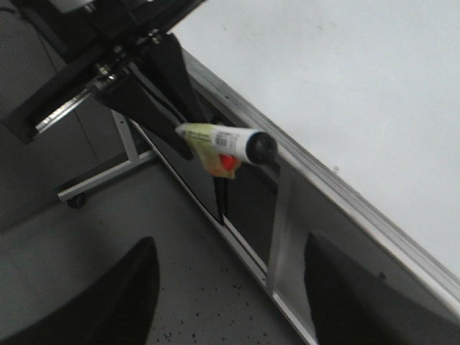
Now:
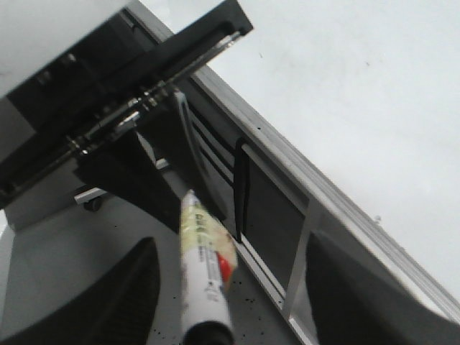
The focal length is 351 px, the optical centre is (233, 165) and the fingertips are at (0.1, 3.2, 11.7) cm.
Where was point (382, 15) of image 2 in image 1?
out of view
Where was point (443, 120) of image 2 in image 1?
[387, 74]
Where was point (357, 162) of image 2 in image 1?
[316, 120]
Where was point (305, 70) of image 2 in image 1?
[265, 38]
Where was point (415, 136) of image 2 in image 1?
[364, 90]
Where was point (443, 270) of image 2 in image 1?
[393, 208]
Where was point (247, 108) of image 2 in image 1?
[215, 79]
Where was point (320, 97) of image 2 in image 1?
[281, 63]
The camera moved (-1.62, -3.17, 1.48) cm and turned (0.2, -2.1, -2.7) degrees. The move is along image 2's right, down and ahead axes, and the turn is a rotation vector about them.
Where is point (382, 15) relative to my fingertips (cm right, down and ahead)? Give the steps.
Match in image 1: out of view, so can't triangulate
Depth by eye: about 29.2 cm
Right of the camera: about 12.3 cm
Down from the camera: about -12.3 cm
Offset = (right, down, depth) - fingertips = (12.3, -12.3, 29.2) - (0.1, 3.2, 11.7) = (12.2, -15.5, 17.5) cm
Would closing now pinch that exact spot? no
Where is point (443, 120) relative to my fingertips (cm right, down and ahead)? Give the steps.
Match in image 1: (387, 74)
Lens distortion: small
With the camera's turn undone = (387, 74) rotated by (-0.2, 2.1, 2.7) degrees = (407, 82)
Shift in y = 82 - 120 = -38 px
Pixels from centre = 82 - 165 = -83 px
Depth = (focal length * move down - pixels from centre * move ahead) / shift = (351 * (-3.17) - (-83) * 1.48) / (-38) = (-1112.67 - (-122.84)) / (-38) = -989.83 / (-38) = 26.0 cm
Right of the camera: about 15.4 cm
Down from the camera: about -3.3 cm
Offset = (right, down, depth) - fingertips = (15.4, -3.3, 26.0) - (0.1, 3.2, 11.7) = (15.3, -6.5, 14.3) cm
Would closing now pinch that exact spot? no
